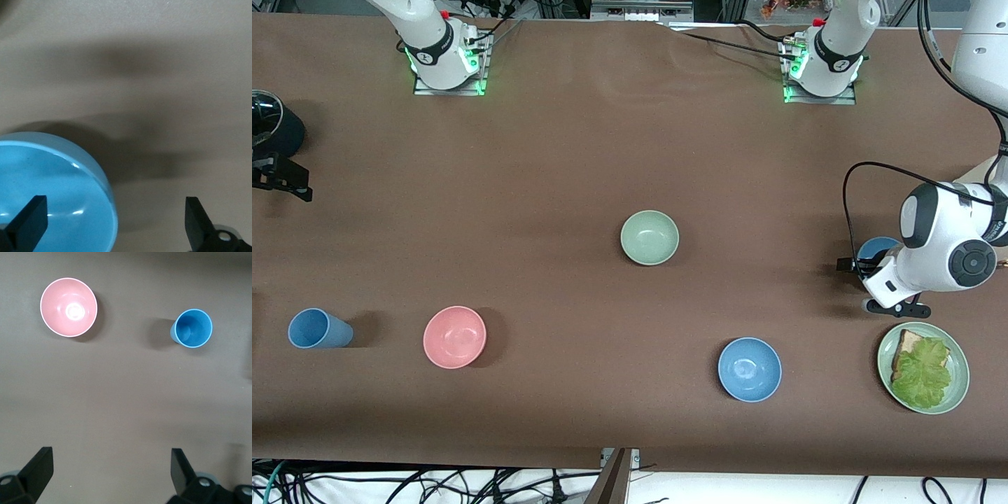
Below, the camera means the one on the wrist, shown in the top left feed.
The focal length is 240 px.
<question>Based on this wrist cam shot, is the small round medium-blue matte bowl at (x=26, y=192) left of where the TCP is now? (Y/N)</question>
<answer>Y</answer>
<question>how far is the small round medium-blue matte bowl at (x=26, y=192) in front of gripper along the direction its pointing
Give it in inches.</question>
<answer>1.8</answer>
